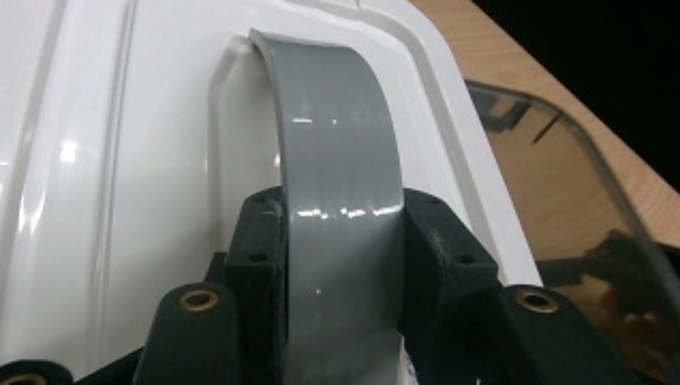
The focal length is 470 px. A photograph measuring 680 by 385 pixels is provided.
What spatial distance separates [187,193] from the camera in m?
0.141

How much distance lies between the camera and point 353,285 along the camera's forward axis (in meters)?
0.093

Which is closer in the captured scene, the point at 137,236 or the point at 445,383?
the point at 445,383

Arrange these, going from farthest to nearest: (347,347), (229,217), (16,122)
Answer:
(229,217) → (16,122) → (347,347)

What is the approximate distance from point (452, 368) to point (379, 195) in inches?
1.41

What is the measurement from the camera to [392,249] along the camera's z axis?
0.316 feet

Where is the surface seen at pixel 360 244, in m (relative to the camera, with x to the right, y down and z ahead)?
(0.004, 0.011, 0.094)

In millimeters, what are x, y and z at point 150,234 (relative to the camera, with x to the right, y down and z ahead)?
(-53, 12, 125)

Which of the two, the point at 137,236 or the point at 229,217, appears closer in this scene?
the point at 137,236

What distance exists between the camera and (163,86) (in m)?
0.163

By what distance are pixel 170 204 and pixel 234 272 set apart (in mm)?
66

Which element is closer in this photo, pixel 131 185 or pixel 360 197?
pixel 360 197

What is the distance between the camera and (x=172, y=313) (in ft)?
0.224

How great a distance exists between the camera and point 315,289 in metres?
0.091

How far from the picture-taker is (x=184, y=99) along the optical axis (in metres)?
0.164

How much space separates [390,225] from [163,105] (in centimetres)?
10.3

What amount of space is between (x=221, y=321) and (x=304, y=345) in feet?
0.094

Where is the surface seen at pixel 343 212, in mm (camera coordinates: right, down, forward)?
(0, 4, 94)

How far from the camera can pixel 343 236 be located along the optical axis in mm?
93

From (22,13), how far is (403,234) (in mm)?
142

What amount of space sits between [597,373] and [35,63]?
0.519 ft

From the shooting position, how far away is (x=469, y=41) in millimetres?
610

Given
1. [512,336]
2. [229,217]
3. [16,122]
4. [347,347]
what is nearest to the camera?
[512,336]
